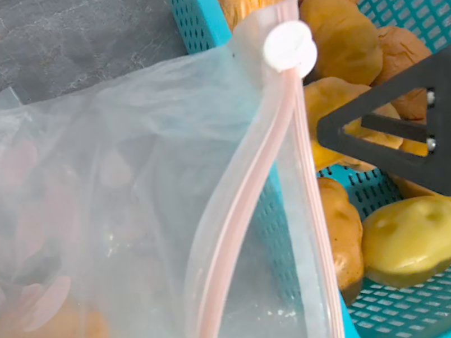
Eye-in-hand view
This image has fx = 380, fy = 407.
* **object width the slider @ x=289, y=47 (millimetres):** 18
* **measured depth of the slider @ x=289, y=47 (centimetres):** 12.4
